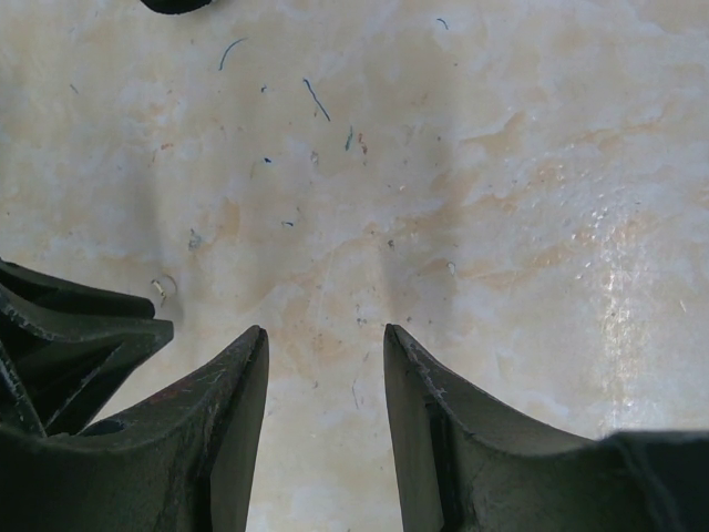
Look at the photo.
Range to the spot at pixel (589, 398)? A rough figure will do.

About 21 cm from the camera.

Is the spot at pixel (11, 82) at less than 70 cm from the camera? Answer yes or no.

yes

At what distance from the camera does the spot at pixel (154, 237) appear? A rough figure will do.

It's about 27 cm away.

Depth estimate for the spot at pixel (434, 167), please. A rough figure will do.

Roughly 22 cm from the viewpoint.

